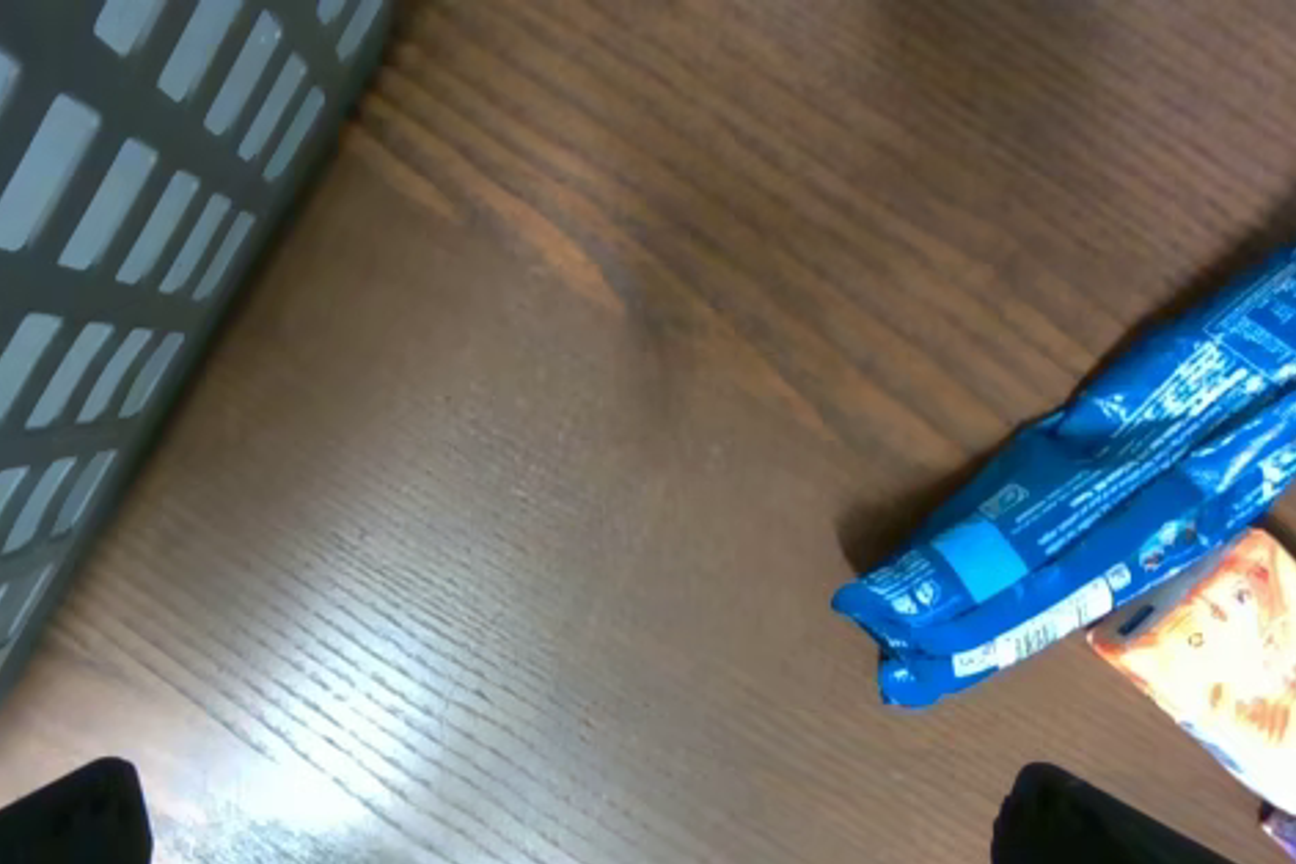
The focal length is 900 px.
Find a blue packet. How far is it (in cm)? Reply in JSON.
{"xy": [1124, 485], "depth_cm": 25.5}
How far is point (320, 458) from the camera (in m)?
0.29
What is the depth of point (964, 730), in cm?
28.6
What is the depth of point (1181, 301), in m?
0.27
